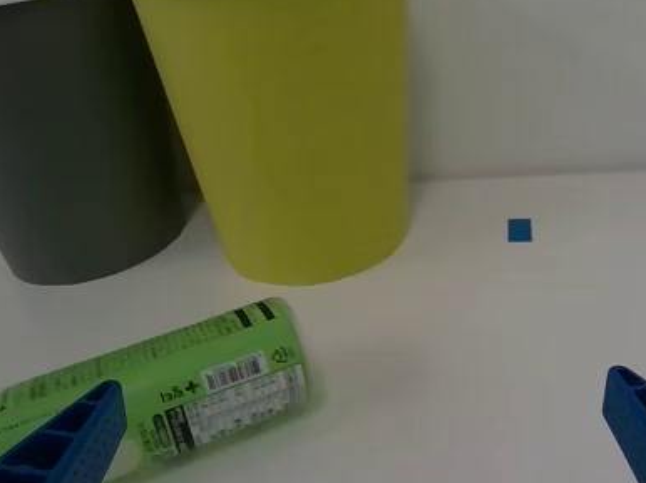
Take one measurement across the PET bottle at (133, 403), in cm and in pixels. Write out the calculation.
Physical size ≈ 6.1 cm
Opposite edges: (115, 350), (154, 463)
Size in the image = √((154 − 115)² + (463 − 350)²) = 120 px
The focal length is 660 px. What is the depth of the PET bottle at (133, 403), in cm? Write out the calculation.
Distance from the camera = focal length × physical size / size in the image = 660 × 6.1 / 120 = 33.5 cm
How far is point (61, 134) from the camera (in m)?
0.481
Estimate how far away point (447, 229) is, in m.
0.548
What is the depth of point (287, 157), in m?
0.443
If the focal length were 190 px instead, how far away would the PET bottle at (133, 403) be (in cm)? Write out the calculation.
Distance from the camera = focal length × physical size / size in the image = 190 × 6.1 / 120 = 9.7 cm
